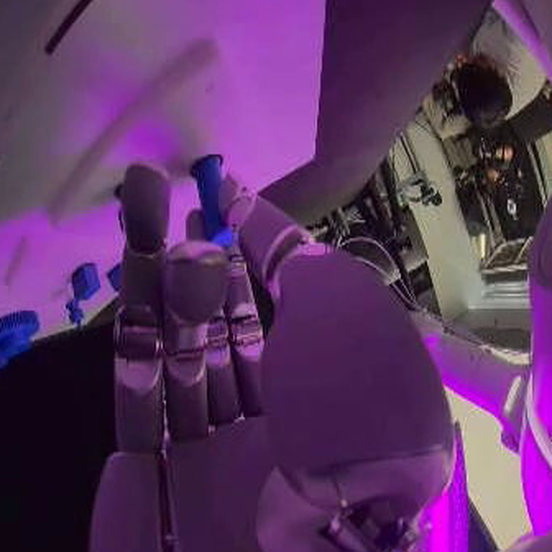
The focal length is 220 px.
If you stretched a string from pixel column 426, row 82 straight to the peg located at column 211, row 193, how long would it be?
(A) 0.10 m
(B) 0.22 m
B
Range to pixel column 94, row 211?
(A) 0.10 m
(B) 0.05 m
A
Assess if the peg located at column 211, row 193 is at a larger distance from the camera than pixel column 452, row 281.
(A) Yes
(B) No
B
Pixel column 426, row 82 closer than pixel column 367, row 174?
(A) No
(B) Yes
B
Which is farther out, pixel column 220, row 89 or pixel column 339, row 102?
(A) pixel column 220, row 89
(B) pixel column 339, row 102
B
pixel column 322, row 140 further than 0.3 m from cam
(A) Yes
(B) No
B
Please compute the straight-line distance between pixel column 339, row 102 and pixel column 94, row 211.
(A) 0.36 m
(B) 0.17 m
B
